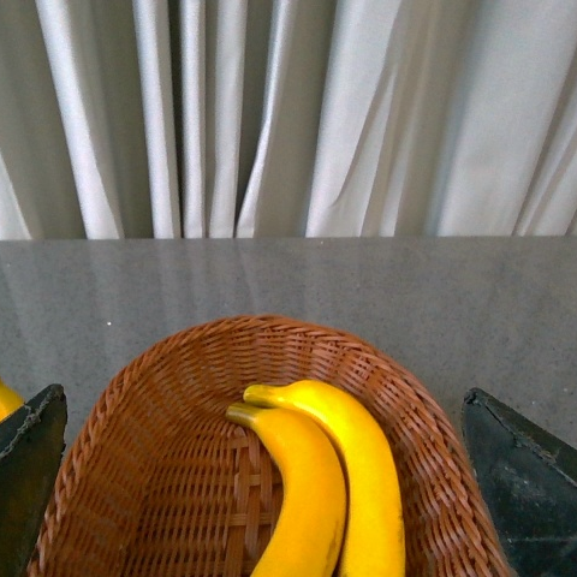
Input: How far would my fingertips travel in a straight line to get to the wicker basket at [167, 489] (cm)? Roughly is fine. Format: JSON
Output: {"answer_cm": 26}
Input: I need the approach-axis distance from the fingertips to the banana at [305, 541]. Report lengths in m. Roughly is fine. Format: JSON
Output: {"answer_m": 0.08}
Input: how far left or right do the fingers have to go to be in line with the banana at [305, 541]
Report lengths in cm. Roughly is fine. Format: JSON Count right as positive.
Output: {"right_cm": 4}
